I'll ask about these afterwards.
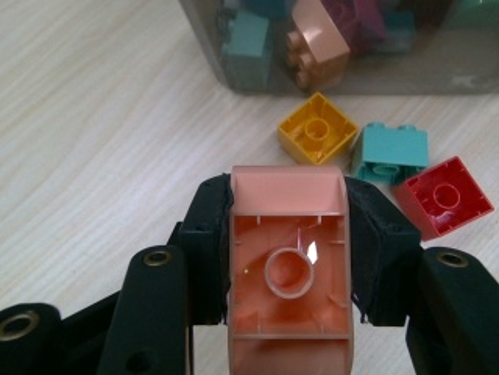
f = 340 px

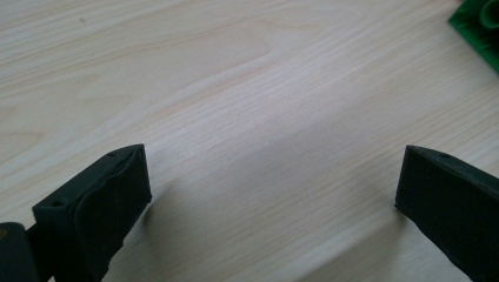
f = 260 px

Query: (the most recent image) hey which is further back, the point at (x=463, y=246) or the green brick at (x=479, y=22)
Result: My answer is the green brick at (x=479, y=22).
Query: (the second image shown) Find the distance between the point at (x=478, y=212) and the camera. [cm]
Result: About 6.1 centimetres from the camera.
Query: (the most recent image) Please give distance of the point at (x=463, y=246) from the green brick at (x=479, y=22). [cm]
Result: Around 12.8 centimetres, point to point.
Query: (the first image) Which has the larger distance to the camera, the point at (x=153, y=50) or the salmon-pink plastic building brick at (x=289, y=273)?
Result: the point at (x=153, y=50)
